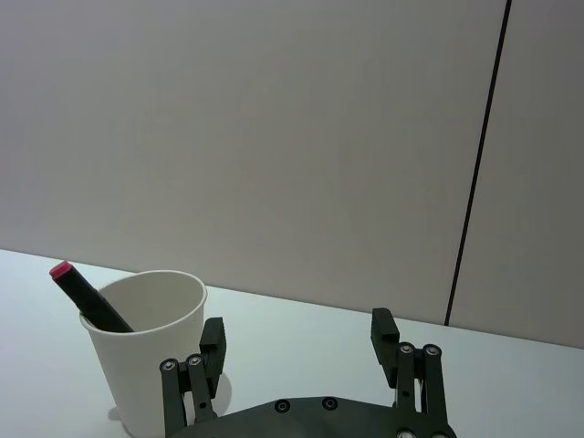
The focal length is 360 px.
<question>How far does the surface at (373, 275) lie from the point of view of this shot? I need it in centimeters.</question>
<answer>Approx. 43.5 cm.</answer>
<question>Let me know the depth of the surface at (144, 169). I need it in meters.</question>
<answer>Approx. 0.473 m.</answer>
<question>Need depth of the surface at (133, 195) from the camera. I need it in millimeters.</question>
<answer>Approx. 493 mm.</answer>
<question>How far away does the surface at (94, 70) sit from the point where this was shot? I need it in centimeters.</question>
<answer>Approx. 44.2 cm.</answer>
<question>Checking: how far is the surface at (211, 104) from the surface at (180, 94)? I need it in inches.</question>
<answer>Approx. 1.6 in.</answer>
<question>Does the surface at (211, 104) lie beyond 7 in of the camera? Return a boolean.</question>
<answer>True</answer>
